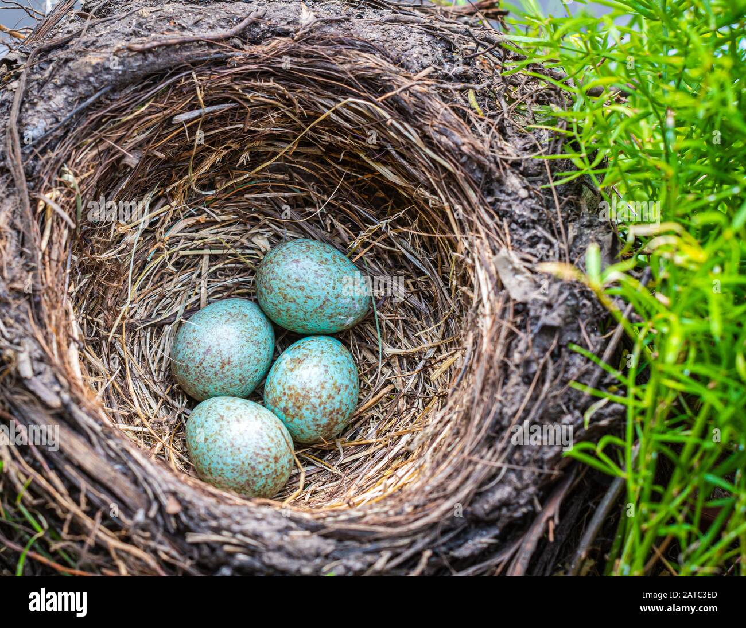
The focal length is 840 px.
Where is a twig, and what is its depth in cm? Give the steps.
Position in the image: (197, 37)
Edge pixels: (128, 49), (263, 16)
Size in the image = √((263 - 128)² + (49 - 16)²) = 139 px
True size ≈ 3.0 cm
Distance = focal length × true size / size in the image = 840 × 3.0 / 139 = 18.1 cm
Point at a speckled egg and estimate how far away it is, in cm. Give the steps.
Position in the image: (310, 287)
Edge pixels: (258, 268), (367, 311)
Size in the image = √((367 - 258)² + (311 - 268)²) = 117 px
True size ≈ 2.8 cm
Distance = focal length × true size / size in the image = 840 × 2.8 / 117 = 20.1 cm
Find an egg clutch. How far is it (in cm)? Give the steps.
Position in the image: (290, 382)
Edge pixels: (218, 487), (325, 245)
Size in the image = √((325 - 218)² + (487 - 245)²) = 265 px
True size ≈ 6.3 cm
Distance = focal length × true size / size in the image = 840 × 6.3 / 265 = 20.0 cm
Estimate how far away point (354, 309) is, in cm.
20.5
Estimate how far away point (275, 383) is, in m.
0.20
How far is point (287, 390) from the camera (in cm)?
19.8
